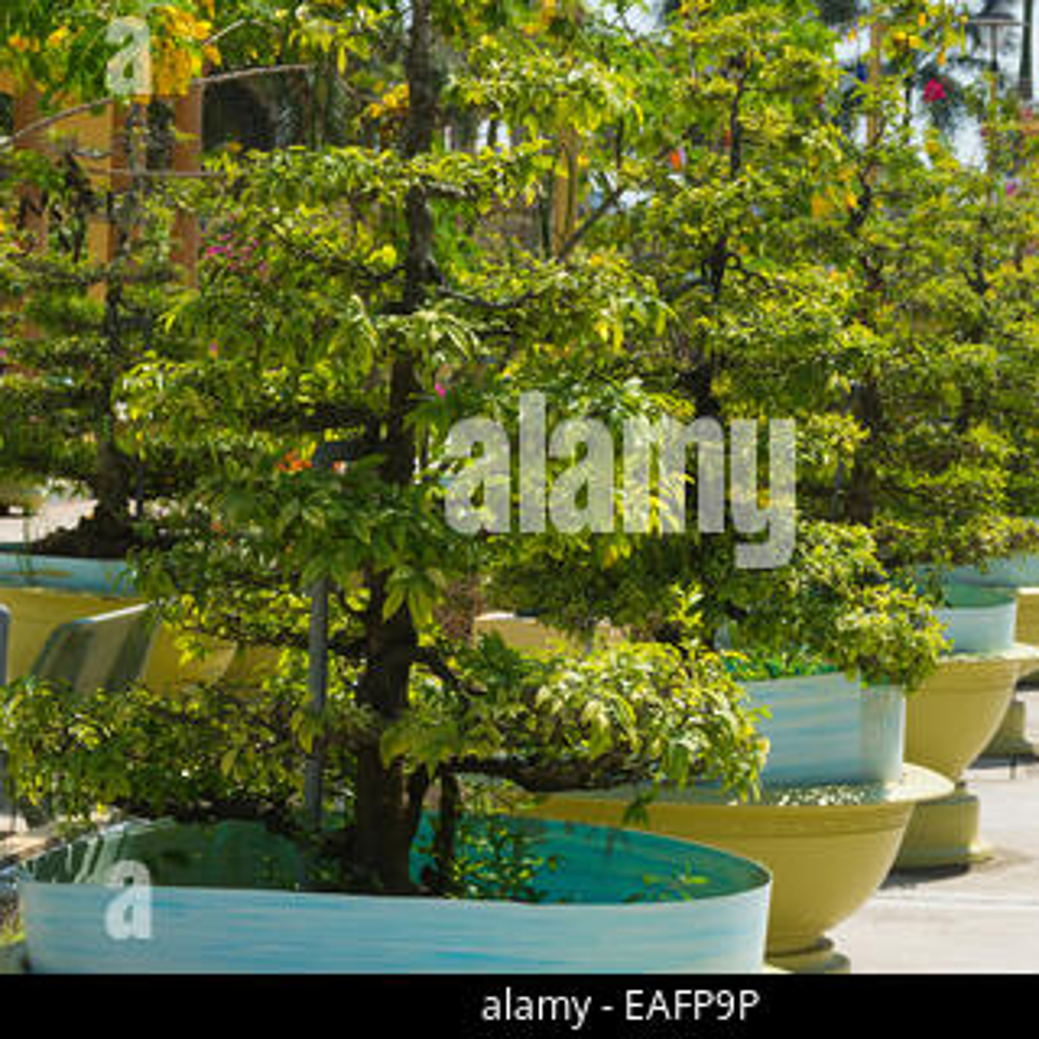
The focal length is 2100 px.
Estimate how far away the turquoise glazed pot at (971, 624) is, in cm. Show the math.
Opposite edges: (937, 618), (1016, 618)
True span: about 29.6 cm
Span in pixels = 1016 - 937 = 79 px
Distance from the camera = focal length * true span / span in pixels = 2100 * 29.6 / 79 = 786.8 cm
